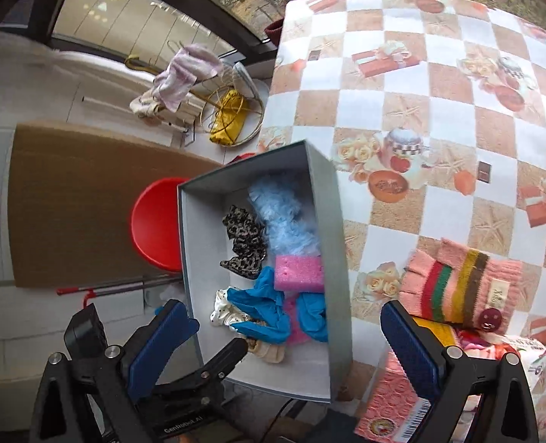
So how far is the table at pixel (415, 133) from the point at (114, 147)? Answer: About 84.4 centimeters
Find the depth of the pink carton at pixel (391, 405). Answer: About 11.9 centimeters
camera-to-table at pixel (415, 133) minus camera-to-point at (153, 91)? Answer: About -36.7 centimeters
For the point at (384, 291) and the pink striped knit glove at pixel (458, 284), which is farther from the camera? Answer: The point at (384, 291)
